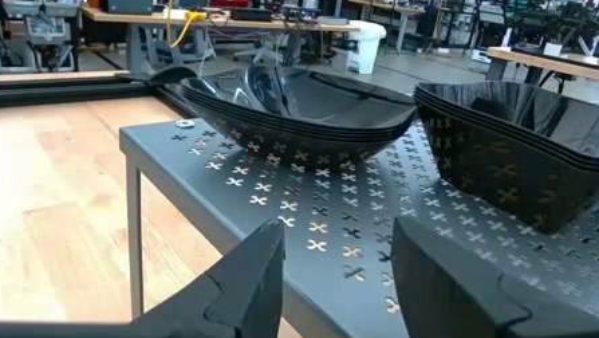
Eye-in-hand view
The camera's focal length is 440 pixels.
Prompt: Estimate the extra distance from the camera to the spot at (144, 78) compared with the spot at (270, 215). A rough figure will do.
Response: Roughly 637 millimeters.

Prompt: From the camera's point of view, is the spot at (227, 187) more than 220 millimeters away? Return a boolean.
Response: False

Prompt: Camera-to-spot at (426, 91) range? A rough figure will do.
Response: Roughly 184 millimeters.

